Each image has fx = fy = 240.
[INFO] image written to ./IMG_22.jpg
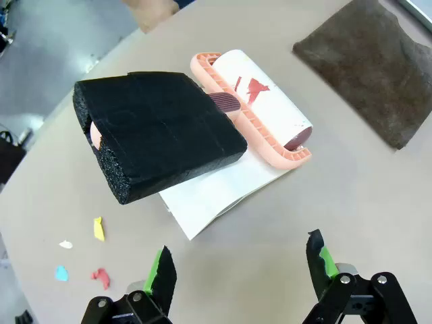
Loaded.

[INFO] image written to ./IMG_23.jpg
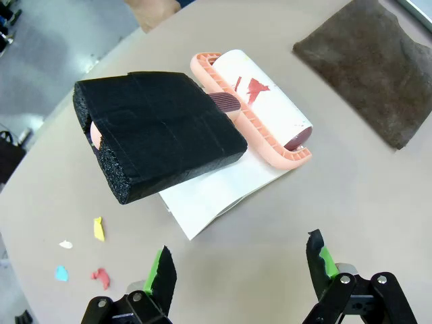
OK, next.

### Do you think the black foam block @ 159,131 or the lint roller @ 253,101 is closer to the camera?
the black foam block

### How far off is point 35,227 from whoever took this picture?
288 mm

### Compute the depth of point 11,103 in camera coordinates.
1009 mm

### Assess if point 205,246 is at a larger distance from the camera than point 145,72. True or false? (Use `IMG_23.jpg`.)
true

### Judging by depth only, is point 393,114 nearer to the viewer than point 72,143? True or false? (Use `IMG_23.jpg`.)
true

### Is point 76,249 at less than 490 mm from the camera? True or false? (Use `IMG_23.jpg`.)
true

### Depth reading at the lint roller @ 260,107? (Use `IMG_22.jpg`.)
196 mm

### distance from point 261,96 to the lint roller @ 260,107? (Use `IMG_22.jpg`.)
10 mm

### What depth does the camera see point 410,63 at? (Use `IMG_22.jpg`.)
213 mm

